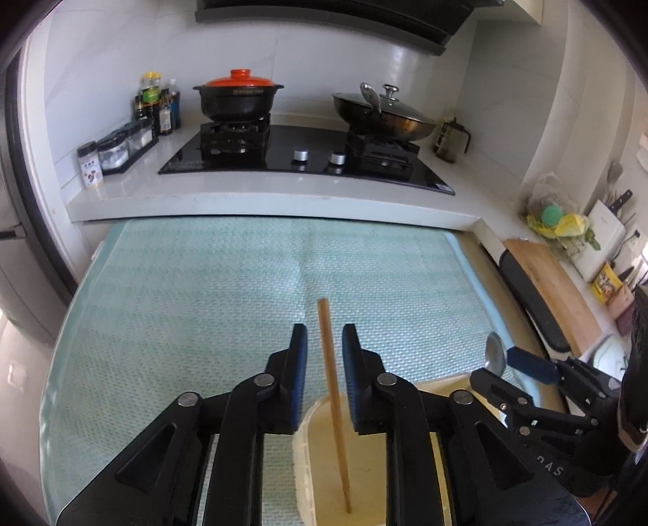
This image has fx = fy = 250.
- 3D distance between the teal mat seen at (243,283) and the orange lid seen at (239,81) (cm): 51
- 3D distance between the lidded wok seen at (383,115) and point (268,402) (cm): 63
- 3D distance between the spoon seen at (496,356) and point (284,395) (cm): 19
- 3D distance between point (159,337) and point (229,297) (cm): 12
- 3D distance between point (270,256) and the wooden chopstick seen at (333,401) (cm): 30
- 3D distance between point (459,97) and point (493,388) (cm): 116
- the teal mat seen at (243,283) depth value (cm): 36
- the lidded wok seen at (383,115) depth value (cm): 51
